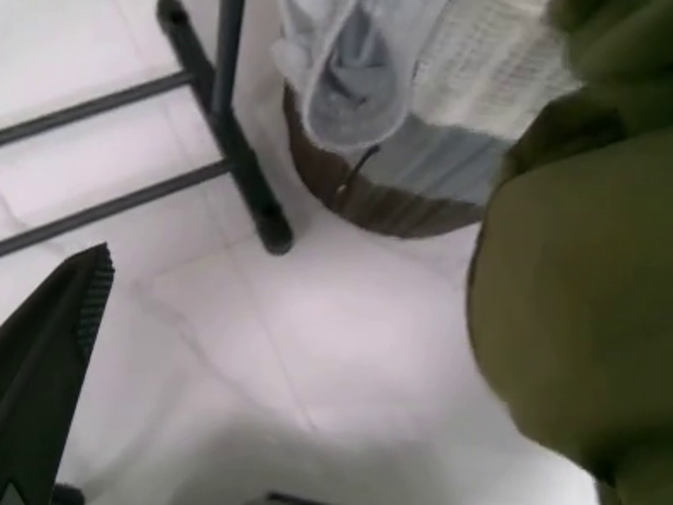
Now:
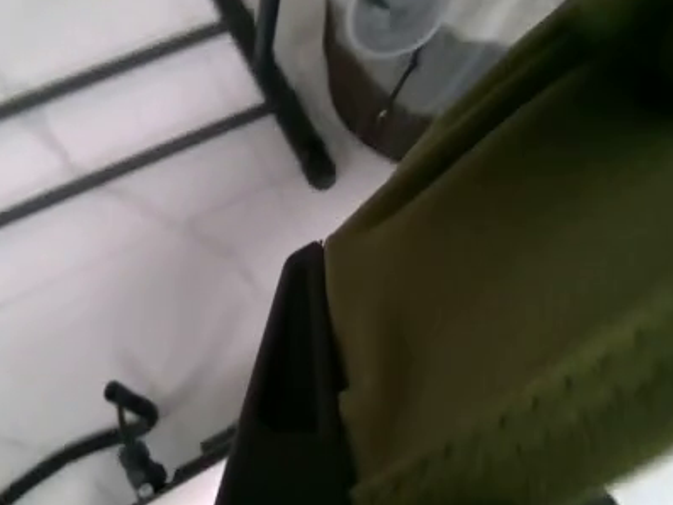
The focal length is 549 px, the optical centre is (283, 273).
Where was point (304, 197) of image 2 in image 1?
[259, 261]
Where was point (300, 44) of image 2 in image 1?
[260, 102]
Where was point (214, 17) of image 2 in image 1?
[174, 68]
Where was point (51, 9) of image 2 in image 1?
[2, 50]
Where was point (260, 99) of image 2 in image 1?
[217, 156]
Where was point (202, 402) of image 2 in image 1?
[139, 482]
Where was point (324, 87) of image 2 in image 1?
[284, 148]
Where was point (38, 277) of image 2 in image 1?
out of view
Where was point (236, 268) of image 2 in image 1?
[184, 336]
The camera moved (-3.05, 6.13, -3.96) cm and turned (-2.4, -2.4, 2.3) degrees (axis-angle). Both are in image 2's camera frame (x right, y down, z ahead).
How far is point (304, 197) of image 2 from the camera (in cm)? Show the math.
Match in image 1: (259, 261)
Lens distortion: small
Without the rotation = (259, 261) rotated by (2.4, 2.4, -2.3) degrees = (281, 238)
Disparity in y = 238 − 197 = 41 px
Pixels from centre = 238 − 273 = -35 px
Depth = (focal length × move down − pixels from centre × move ahead) ÷ disparity = (549 × 6.13 − (-35) × (-3.96)) ÷ 41 = (3365.37 − 138.6) ÷ 41 = 3226.77 ÷ 41 = 78.7 cm
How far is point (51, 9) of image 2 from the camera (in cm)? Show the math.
Match in image 1: (2, 50)
Lens distortion: small
Without the rotation = (2, 50) rotated by (2.4, 2.4, -2.3) degrees = (17, 39)
Disparity in x = 17 − 51 = -34 px
Pixels from centre = 17 − 283 = -266 px
Depth = (focal length × move right − pixels from centre × move ahead) ÷ disparity = (549 × (-3.05) − (-266) × (-3.96)) ÷ (-34) = (-1674.45 − 1053.36) ÷ (-34) = -2727.81 ÷ (-34) = 80.2 cm
